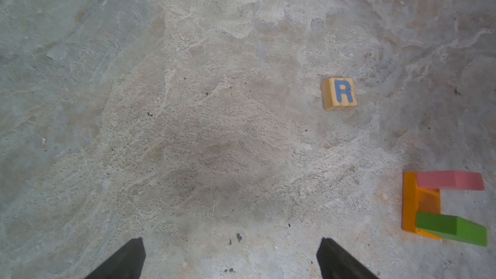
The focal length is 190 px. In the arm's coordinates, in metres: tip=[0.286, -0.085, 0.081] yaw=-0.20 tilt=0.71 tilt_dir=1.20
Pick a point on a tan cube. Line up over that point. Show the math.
Tan cube: at (337, 87)
Spot straight below the gripper: (216, 222)
Error right in the image ≈ 0.126 m
Error up in the image ≈ 0.124 m
Image right, in the arm's axes = (cos(yaw), sin(yaw)) = (cos(-0.20), sin(-0.20)) = (0.980, -0.199)
Image up, in the arm's axes = (-sin(yaw), cos(yaw)) = (0.199, 0.980)
Move = error right * image right + error up * image up = 0.126 * (0.980, -0.199) + 0.124 * (0.199, 0.980) = (0.148, 0.096) m
New position = tip + move = (0.286, -0.085) + (0.148, 0.096) = (0.434, 0.011) m
Length of the move = sqrt(0.148^2 + 0.096^2) = 0.176 m
Lined up before moving (within 0.02 m)? 0.176 >= 0.02, so no
